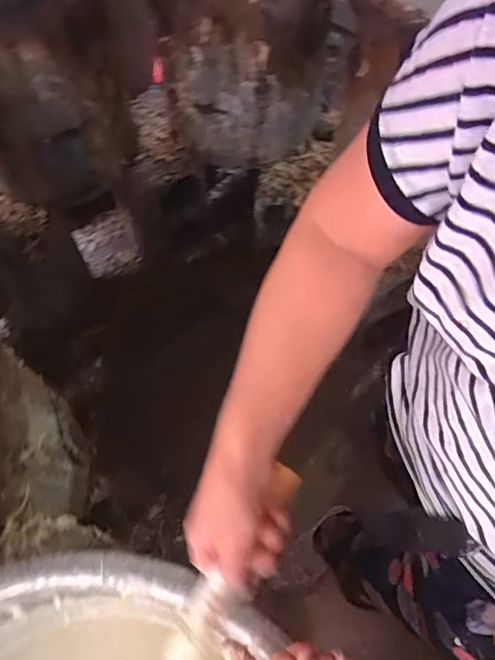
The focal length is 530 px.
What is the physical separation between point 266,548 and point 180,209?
1005 mm

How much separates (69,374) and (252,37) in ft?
3.09

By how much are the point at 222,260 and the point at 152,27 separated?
0.69 meters

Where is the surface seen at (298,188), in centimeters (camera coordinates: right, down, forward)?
(11.4, -32.4, 118.9)

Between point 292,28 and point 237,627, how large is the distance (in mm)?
920

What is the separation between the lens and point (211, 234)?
5.046 ft

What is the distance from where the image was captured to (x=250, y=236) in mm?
1575

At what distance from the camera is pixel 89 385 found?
1.38 meters

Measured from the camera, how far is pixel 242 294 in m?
1.55

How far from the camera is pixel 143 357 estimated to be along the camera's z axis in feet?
4.82

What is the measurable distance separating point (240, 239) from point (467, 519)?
125.5 centimetres

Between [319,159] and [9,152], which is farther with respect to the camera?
[319,159]

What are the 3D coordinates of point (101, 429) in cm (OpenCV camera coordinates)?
(-36.6, 24.4, 133.3)

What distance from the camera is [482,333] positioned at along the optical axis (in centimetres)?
30.8

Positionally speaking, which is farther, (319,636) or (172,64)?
(319,636)

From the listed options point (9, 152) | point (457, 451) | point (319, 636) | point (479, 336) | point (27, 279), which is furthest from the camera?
point (27, 279)

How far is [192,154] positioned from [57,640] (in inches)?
37.80

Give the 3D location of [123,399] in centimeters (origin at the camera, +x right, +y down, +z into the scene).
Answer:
(-32.6, 17.8, 139.3)

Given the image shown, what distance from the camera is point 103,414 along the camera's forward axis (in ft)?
4.45

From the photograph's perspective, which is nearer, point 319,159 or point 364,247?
point 364,247

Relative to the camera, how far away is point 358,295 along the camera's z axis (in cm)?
41.4

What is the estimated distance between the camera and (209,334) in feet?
5.00

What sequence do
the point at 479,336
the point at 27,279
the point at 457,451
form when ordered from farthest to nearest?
the point at 27,279
the point at 457,451
the point at 479,336
